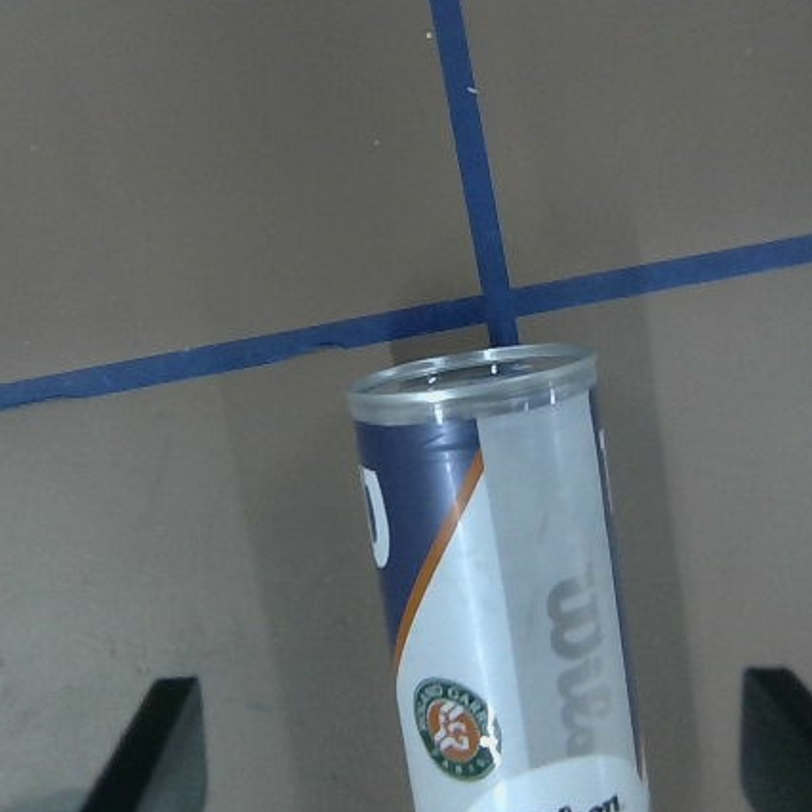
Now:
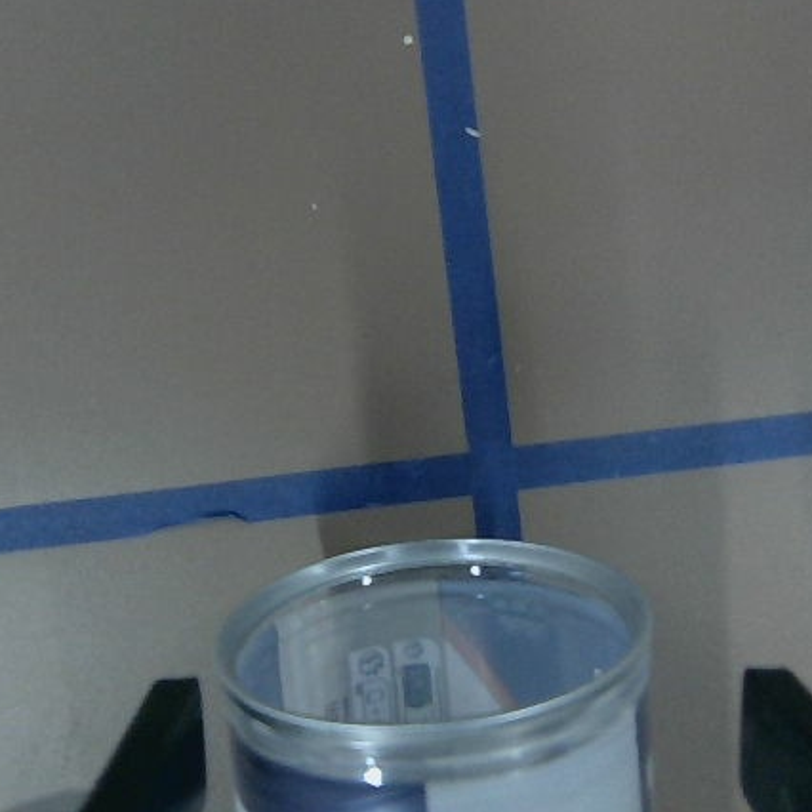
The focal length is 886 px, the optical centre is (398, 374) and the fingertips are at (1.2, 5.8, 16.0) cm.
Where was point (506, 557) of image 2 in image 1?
[513, 355]
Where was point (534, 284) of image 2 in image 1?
[517, 184]
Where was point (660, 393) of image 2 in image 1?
[601, 249]
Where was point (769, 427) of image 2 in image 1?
[672, 266]
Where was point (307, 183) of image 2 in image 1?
[371, 128]
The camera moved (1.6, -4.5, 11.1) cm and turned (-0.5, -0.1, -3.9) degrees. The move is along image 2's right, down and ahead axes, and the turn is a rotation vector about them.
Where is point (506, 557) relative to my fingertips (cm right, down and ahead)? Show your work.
Match in image 1: (513, 355)
Lens distortion: small
With the camera's turn undone = (513, 355) rotated by (0.5, 0.1, 3.9) degrees = (516, 355)
Shift in y = 355 - 557 = -202 px
Pixels from centre = 355 - 374 = -19 px
Depth = (focal length * move down - pixels from centre * move ahead) / shift = (886 * (-4.5) - (-19) * 11.1) / (-202) = (-3987 - (-210.9)) / (-202) = -3776.1 / (-202) = 18.7 cm
Right of the camera = (x - centre x) * depth / focal length = (506 - 398) * 18.7 / 886 = 2.3 cm
Down from the camera = (y - centre y) * depth / focal length = (557 - 374) * 18.7 / 886 = 3.9 cm
From the fingertips = (right, down, depth) - fingertips = (2.3, 3.9, 18.7) - (1.2, 5.8, 16.0) = (1.1, -1.9, 2.7) cm
Would closing now pinch that exact spot? no
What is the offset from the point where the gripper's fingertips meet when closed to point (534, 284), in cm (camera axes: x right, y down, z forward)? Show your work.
Match in image 1: (517, 184)
Lens distortion: small
With the camera's turn undone = (517, 184) rotated by (0.5, 0.1, 3.9) degrees = (532, 184)
Shift in y = 184 - 284 = -100 px
Pixels from centre = 184 - 374 = -190 px
Depth = (focal length * move down - pixels from centre * move ahead) / shift = (886 * (-4.5) - (-190) * 11.1) / (-100) = (-3987 - (-2109)) / (-100) = -1878 / (-100) = 18.8 cm
Right of the camera = (x - centre x) * depth / focal length = (534 - 398) * 18.8 / 886 = 2.9 cm
Down from the camera = (y - centre y) * depth / focal length = (284 - 374) * 18.8 / 886 = -1.9 cm
From the fingertips = (right, down, depth) - fingertips = (2.9, -1.9, 18.8) - (1.2, 5.8, 16.0) = (1.7, -7.7, 2.8) cm
Would closing now pinch that exact spot? no
